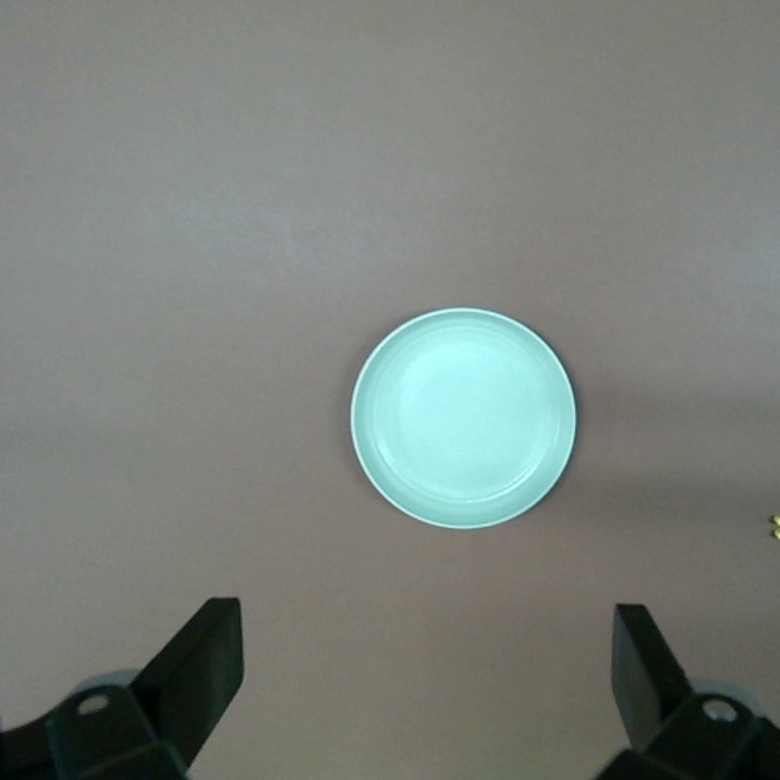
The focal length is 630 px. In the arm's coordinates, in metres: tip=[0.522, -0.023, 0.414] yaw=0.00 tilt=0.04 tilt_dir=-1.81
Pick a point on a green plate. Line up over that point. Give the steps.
Green plate: pixel (460, 416)
Spot straight below the gripper: (461, 407)
Error right in the picture ≈ -0.001 m
Error up in the picture ≈ -0.008 m
Picture right, in the arm's axes = (cos(yaw), sin(yaw)) = (cos(0.00), sin(0.00)) = (1.000, 0.000)
Picture up, in the arm's axes = (-sin(yaw), cos(yaw)) = (0.000, 1.000)
Move = error right × picture right + error up × picture up = -0.001 × (1.000, 0.000) + (-0.008) × (0.000, 1.000) = (-0.001, -0.008) m
Goal = tip + move = (0.522, -0.023) + (-0.001, -0.008) = (0.521, -0.031) m
Length of the move = √((-0.001)² + (-0.008)²) = 0.008 m
Lined up to begin with (within 0.02 m)? 0.008 < 0.02, so yes
